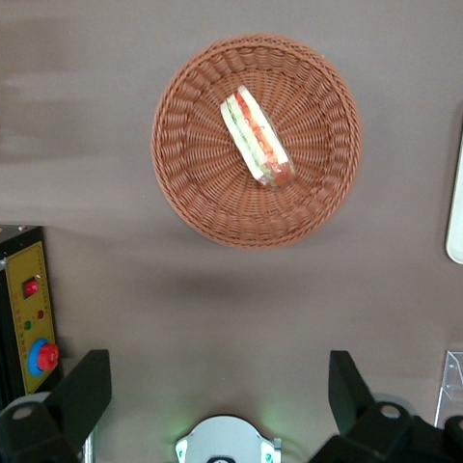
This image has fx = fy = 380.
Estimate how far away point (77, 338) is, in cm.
66.7
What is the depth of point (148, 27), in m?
0.535
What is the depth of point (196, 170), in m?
0.576
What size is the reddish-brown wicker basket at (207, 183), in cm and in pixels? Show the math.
Real size ≈ 28.9 cm
Edge pixels: (256, 35), (256, 248)
Size in pixels = 248 − 35 = 213 px
